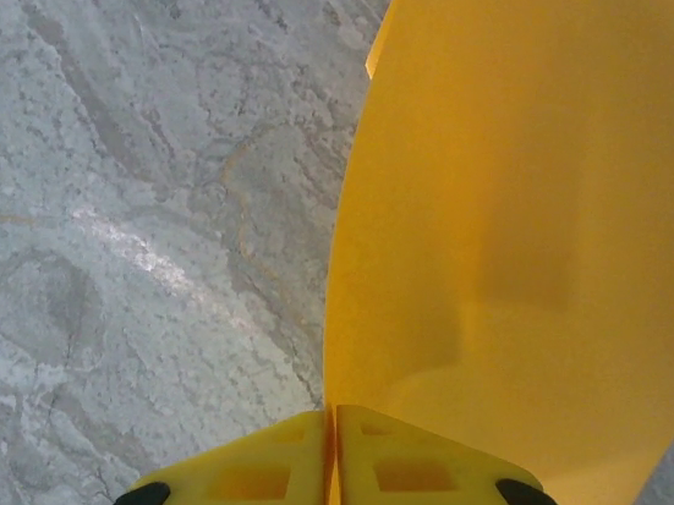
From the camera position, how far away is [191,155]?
109mm

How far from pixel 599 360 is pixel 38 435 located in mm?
142

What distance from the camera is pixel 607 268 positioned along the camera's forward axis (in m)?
0.106

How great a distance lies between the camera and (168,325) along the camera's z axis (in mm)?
117

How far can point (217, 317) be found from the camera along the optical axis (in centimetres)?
11.5

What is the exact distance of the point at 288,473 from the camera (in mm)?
68

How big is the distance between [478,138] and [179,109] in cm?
6.7

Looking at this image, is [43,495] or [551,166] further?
[43,495]

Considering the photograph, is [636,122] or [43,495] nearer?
[636,122]

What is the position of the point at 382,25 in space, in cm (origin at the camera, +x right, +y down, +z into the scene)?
(1.0, -4.9, 10.2)

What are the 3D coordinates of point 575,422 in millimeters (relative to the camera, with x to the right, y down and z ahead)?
(56, 40, 112)

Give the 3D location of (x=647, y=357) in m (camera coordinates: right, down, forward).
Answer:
(0.071, 0.024, 0.109)

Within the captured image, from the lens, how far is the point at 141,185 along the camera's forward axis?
11.1cm

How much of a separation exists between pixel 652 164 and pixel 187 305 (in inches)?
4.28

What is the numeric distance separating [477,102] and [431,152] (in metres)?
0.014

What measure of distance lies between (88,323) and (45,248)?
2.1cm

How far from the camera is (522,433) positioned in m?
0.113

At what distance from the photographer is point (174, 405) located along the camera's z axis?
12.0cm

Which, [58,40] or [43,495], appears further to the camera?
[43,495]

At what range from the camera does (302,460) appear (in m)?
0.070

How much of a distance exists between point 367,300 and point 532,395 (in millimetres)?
45
